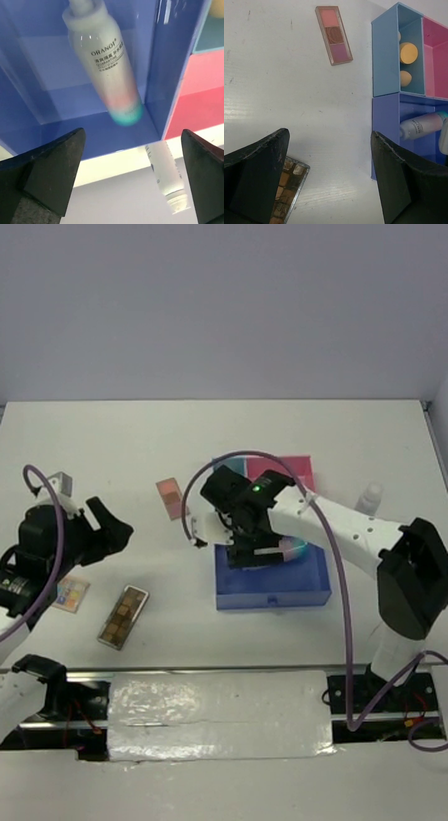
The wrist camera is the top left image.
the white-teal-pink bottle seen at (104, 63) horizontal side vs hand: left
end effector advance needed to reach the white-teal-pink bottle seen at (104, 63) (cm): 5
